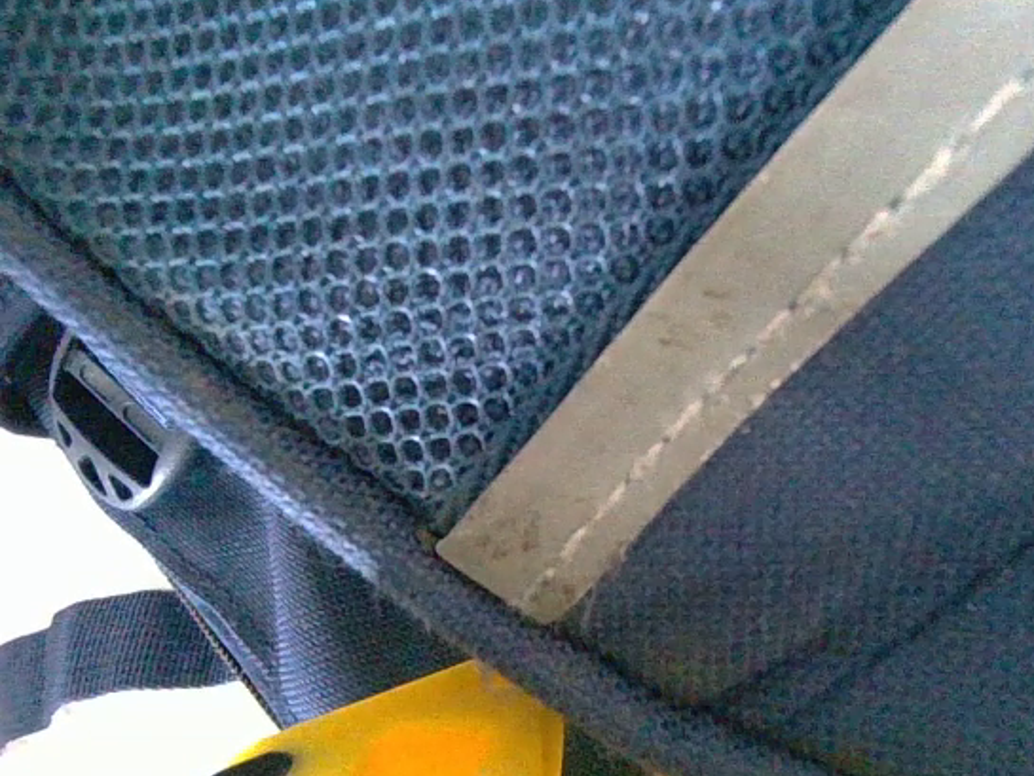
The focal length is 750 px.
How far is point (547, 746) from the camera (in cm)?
6.9
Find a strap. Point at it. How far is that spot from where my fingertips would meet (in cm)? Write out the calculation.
Where the fingertips would meet: pixel (611, 683), depth ≈ 9.3 cm
Strap: pixel (137, 640), depth ≈ 17.5 cm
Ahead = object depth - fingertip depth = 17.5 - 9.3 = 8.2 cm
Right of the fingertips ≈ -11.2 cm
Down from the fingertips ≈ 2.2 cm
Distance = √(ahead² + right² + down²) = √(8.2² + (-11.2)² + 2.2²) = 14.1 cm
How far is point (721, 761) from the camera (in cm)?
6.4
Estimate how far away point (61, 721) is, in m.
0.18
